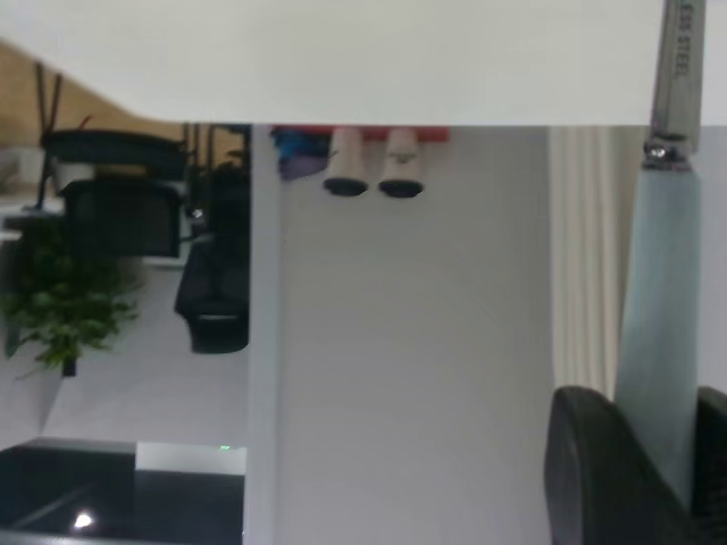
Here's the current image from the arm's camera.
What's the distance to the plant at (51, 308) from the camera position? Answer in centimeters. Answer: Approximately 464.3 cm.
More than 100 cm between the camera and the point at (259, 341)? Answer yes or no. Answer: Yes.
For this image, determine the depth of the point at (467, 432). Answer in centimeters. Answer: Approximately 149.9 cm.
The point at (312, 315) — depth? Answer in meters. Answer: Approximately 1.565 m.
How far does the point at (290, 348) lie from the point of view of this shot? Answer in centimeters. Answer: Approximately 157.0 cm.
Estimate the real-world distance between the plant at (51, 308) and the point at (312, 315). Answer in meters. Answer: Approximately 3.662 m.
